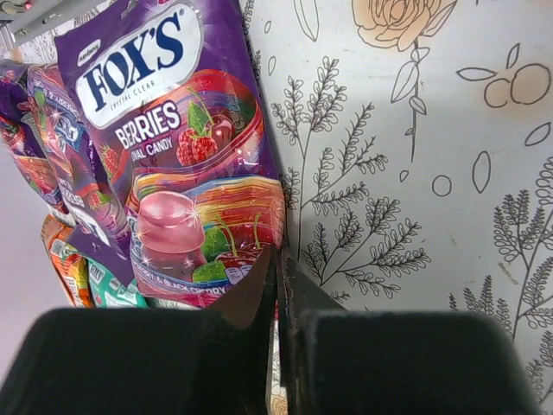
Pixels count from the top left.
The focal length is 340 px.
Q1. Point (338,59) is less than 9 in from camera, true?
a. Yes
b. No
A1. a. Yes

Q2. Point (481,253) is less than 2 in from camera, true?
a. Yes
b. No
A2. b. No

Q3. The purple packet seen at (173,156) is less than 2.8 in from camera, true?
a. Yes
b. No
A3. b. No

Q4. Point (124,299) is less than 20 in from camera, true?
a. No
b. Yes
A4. b. Yes

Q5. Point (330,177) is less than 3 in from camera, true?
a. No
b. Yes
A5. a. No

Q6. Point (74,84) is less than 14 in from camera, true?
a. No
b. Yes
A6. b. Yes

